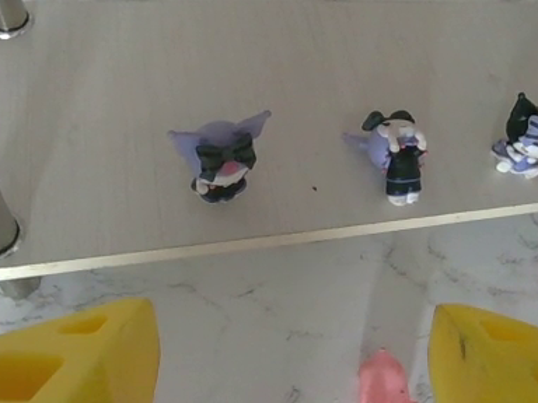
Operator: If the pink pig toy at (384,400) were shoved to the right across the picture, would it head toward the middle or the edge?
Robot: The edge
Operator: Would a left-to-right scan of this photo reach the pink pig toy before the purple figurine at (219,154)?
Robot: No
Operator: If this image were spun half a turn, would the gripper appear left of the purple figurine?
Robot: Yes
Operator: Plotting raw top-origin pixel (x, y) centers on a standard y-up chart, which point sits nearer the chart's top, the purple figurine or the pink pig toy?
Robot: The pink pig toy
